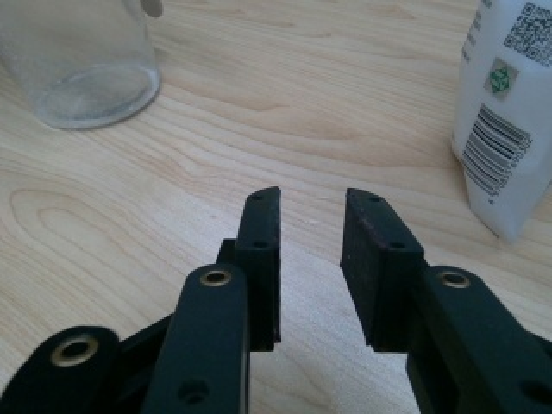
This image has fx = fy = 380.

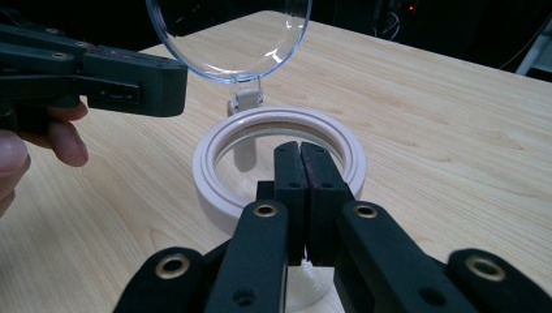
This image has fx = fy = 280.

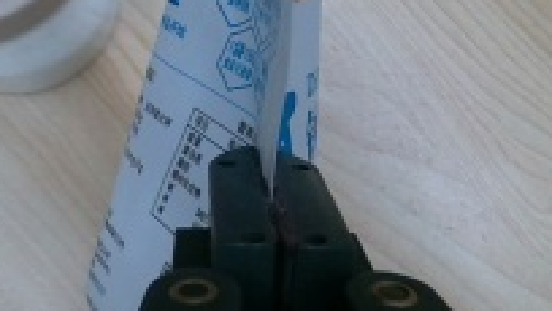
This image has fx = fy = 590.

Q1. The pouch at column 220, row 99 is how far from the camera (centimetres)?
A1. About 14.1 cm

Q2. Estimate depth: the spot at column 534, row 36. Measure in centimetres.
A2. About 26.7 cm

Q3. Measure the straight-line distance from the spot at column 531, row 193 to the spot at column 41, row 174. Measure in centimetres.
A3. About 20.4 cm

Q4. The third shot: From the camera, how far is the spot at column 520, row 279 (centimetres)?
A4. About 25.9 cm

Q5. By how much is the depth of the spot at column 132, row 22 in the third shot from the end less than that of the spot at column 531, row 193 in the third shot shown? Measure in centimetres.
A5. 6.4 cm

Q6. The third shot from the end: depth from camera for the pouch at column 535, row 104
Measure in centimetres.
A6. About 13.0 cm

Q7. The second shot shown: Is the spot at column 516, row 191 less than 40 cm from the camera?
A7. Yes

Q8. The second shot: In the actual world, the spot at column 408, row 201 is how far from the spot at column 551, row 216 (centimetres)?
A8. About 10.3 cm

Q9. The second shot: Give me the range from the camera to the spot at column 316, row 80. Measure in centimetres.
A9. About 37.4 cm

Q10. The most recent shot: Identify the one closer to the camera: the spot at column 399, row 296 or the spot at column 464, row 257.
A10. The spot at column 399, row 296

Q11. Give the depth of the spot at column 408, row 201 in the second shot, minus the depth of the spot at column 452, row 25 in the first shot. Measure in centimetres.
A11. -6.9 cm

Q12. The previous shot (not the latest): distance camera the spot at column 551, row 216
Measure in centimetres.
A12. About 21.1 cm

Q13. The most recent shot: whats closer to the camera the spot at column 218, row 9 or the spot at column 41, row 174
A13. The spot at column 218, row 9

